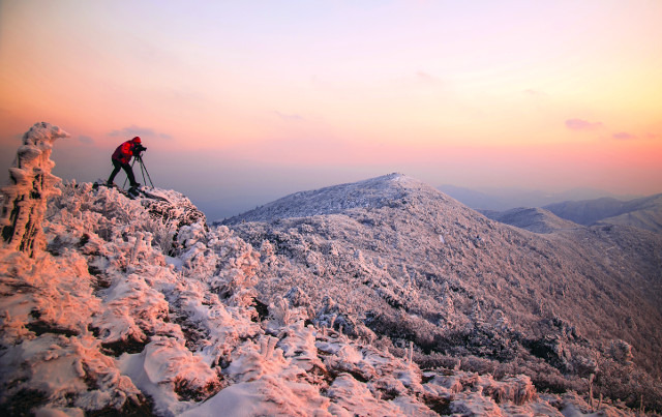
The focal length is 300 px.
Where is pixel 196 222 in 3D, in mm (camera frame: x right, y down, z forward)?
(-5987, 642, 13469)

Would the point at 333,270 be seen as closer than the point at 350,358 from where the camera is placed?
No

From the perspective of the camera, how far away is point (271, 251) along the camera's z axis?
16.7 metres

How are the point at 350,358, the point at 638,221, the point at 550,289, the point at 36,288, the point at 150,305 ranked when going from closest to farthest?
the point at 36,288, the point at 150,305, the point at 350,358, the point at 550,289, the point at 638,221

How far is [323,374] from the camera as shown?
19.4 feet

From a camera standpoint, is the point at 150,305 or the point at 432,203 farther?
the point at 432,203

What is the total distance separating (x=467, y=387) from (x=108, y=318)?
7.36 metres

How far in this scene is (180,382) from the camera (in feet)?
14.1

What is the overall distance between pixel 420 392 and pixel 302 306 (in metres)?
6.51

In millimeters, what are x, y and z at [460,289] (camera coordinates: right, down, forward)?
(8510, 5289, 19906)

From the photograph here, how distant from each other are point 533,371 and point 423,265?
11.1m

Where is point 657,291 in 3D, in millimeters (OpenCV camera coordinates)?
(36506, 9257, 33969)

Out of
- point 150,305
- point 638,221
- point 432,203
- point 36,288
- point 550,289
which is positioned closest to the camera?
point 36,288

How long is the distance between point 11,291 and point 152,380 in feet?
7.93

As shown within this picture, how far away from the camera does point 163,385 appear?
13.4ft

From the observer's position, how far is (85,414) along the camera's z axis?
3217 millimetres

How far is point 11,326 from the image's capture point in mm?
3713

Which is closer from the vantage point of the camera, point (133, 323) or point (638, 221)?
point (133, 323)

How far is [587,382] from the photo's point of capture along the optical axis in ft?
37.7

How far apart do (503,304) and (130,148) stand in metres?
22.6

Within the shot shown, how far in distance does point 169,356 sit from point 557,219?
237 feet

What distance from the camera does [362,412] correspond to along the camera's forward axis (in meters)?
4.80

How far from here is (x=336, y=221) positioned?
2464cm
